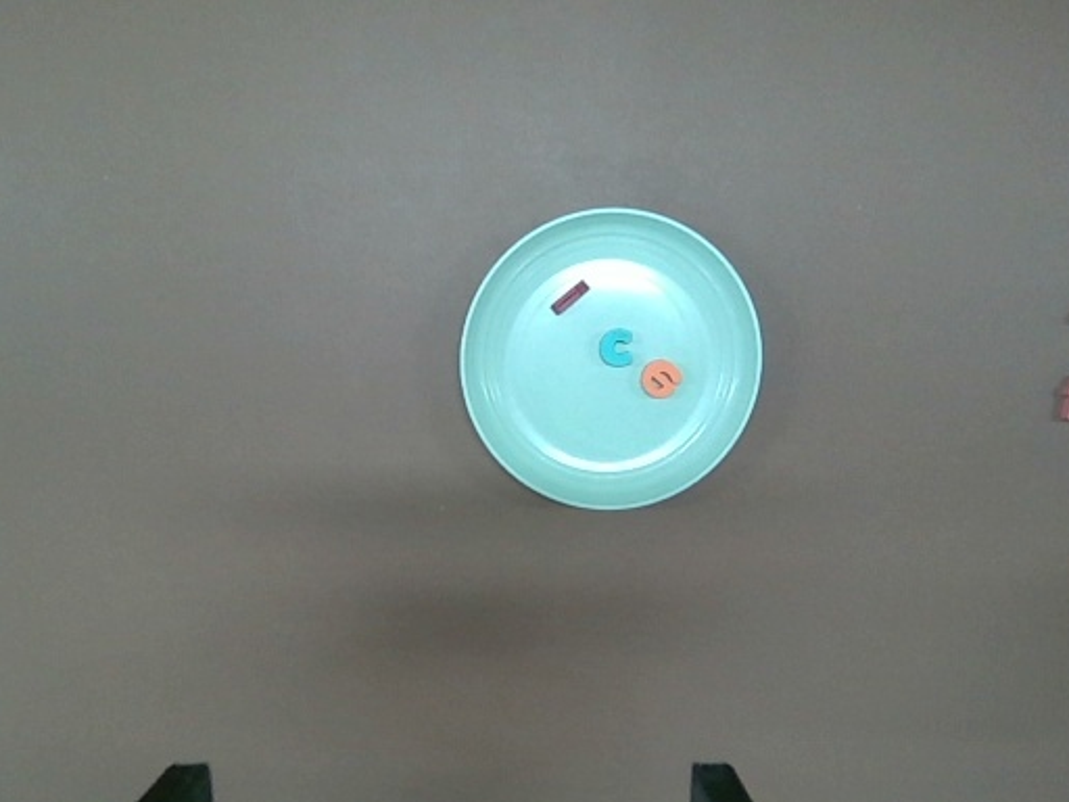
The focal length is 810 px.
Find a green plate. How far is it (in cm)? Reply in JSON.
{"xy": [510, 416], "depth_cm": 55.2}
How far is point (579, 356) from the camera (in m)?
0.547
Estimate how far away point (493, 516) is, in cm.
57.6
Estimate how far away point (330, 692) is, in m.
0.604
